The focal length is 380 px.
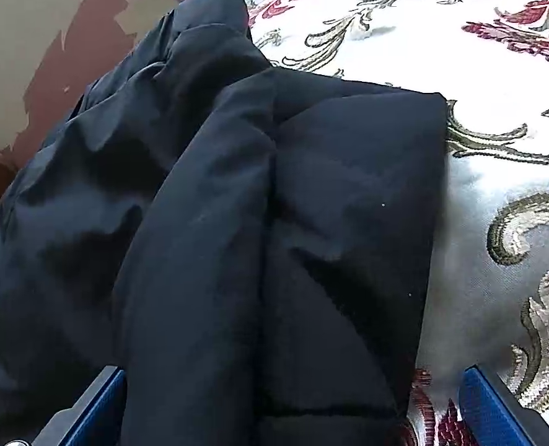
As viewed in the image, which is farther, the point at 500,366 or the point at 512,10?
the point at 512,10

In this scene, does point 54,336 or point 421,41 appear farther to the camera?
point 421,41

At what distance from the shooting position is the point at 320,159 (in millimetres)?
106

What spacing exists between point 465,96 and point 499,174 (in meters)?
0.038

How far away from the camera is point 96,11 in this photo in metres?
0.968

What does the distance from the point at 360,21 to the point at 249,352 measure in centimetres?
19.1

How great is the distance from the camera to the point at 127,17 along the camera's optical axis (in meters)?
0.992

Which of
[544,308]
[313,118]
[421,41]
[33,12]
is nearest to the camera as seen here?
[544,308]

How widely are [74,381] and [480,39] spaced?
0.695 feet

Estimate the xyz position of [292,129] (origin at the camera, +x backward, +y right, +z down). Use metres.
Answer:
(-0.118, 0.005, -0.029)

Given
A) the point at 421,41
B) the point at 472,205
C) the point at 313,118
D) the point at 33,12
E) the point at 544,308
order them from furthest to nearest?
the point at 33,12 > the point at 421,41 > the point at 313,118 > the point at 472,205 > the point at 544,308

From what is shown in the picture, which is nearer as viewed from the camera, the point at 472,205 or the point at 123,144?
the point at 472,205

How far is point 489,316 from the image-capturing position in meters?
0.079

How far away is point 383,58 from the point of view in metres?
0.158

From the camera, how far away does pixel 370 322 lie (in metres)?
0.087

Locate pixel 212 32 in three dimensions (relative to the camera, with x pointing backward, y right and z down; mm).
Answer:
(-136, -25, -76)

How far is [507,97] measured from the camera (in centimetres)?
10.6

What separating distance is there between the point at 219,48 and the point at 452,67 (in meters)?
0.090

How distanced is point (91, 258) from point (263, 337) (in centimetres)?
7.1

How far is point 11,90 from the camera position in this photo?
1.161m

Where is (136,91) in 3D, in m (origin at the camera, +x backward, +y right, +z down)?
(-0.140, -0.055, -0.053)

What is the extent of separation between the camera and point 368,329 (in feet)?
0.286

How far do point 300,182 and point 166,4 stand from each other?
1.116m
